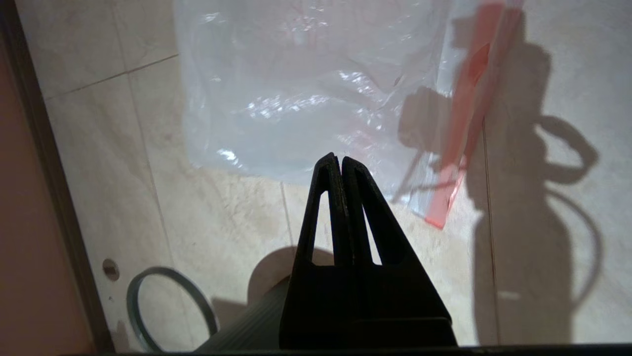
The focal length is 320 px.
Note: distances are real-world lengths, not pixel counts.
(1) Find the distance between the spot at pixel [400, 81] and the spot at pixel [507, 139].
Solution: 15.6cm
(2) Where in the image do you see the new bag, and how far from the camera (in cm)?
Solution: [296, 89], 42.9cm
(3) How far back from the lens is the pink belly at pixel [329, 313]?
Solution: This image doesn't seem to have a pink belly in it.
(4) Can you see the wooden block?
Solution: no
